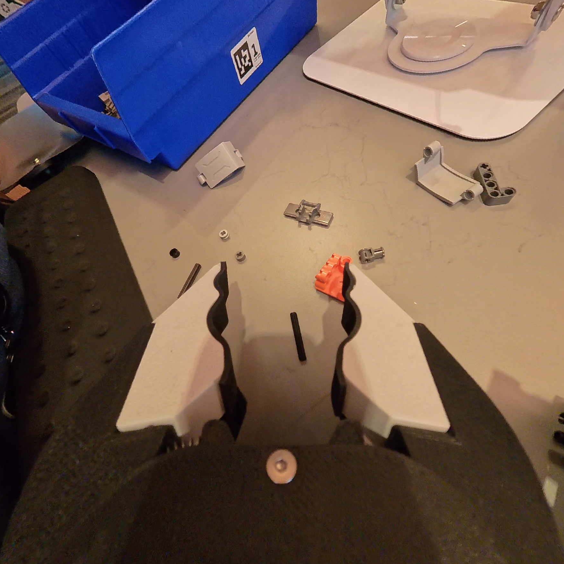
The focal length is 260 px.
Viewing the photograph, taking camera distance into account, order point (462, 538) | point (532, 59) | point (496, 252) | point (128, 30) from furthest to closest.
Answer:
1. point (532, 59)
2. point (128, 30)
3. point (496, 252)
4. point (462, 538)

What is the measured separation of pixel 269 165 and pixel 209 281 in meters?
0.17

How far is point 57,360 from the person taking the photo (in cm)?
17.6

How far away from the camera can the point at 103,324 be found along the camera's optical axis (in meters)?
0.18

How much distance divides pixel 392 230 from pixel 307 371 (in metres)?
0.11

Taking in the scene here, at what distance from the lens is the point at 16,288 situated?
204 mm

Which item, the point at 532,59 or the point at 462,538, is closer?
the point at 462,538

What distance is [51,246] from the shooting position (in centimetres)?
23.0

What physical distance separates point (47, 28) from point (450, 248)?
45.4 cm

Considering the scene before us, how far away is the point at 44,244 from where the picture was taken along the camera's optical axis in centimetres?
23.4

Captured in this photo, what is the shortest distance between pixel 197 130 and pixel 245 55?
3.49 inches

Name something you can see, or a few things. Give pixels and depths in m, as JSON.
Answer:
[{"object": "grey table", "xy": [443, 297], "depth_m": 0.154}, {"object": "black mat", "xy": [61, 264], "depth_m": 0.218}, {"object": "grey track link", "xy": [308, 214], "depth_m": 0.202}, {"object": "short black axle", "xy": [298, 335], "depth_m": 0.162}, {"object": "curved grey panel", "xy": [443, 177], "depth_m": 0.188}, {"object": "dark angled beam", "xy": [493, 189], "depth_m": 0.168}]

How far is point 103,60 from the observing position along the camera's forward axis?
0.18 m

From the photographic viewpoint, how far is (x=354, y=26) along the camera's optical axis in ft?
0.98

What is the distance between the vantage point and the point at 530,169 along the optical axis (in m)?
0.18

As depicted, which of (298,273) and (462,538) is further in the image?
(298,273)

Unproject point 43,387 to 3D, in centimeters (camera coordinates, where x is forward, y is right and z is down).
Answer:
(16.9, -15.6, 6.9)

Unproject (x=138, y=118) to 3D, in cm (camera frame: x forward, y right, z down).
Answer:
(21.4, -11.6, -13.1)
